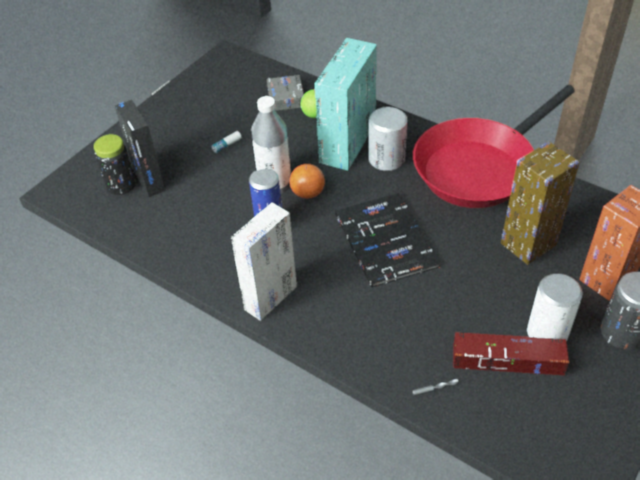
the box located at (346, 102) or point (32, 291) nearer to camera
box located at (346, 102)

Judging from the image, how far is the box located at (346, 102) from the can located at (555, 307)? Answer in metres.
0.54

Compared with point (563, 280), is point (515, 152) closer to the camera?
no

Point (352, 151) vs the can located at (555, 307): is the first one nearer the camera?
no

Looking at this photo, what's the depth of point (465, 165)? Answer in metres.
1.59

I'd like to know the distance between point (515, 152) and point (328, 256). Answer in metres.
0.46

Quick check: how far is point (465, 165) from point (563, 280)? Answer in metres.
0.42

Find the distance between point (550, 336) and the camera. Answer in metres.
1.26

